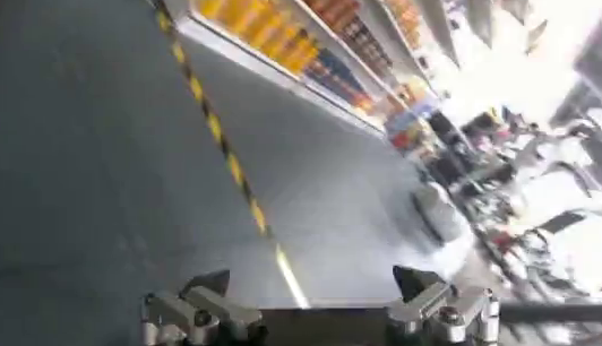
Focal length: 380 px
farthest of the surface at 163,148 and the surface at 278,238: The surface at 278,238.
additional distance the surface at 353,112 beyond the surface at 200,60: 1.6 m.
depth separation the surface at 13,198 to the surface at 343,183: 1.6 m.
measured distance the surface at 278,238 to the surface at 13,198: 0.8 m.
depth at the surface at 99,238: 0.7 m.
